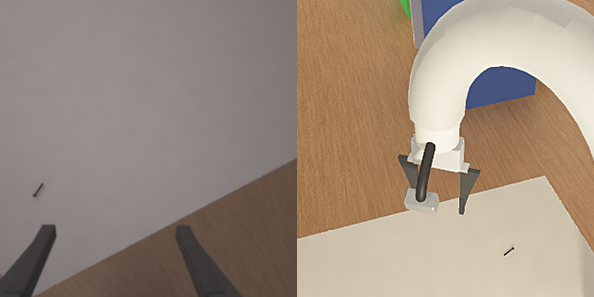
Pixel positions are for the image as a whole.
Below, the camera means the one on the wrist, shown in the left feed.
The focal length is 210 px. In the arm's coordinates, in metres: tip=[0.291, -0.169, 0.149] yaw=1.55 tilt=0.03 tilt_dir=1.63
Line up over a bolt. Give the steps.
Bolt: pixel (38, 190)
Where the gripper would land: (113, 145)
Offset right in the image ≈ -0.110 m
Offset up in the image ≈ -0.068 m
Image right, in the arm's axes = (cos(yaw), sin(yaw)) = (cos(1.55), sin(1.55)) = (0.021, 1.000)
Image up, in the arm's axes = (-sin(yaw), cos(yaw)) = (-1.000, 0.021)
Move = offset right × image right + offset up × image up = -0.110 × (0.021, 1.000) + (-0.068) × (-1.000, 0.021) = (0.066, -0.111) m
New position = tip + move = (0.291, -0.169) + (0.066, -0.111) = (0.357, -0.280) m
Length of the move = √(0.066² + (-0.111)²) = 0.129 m
Lined up to begin with (within 0.02 m)? 0.129 ≥ 0.02, so no
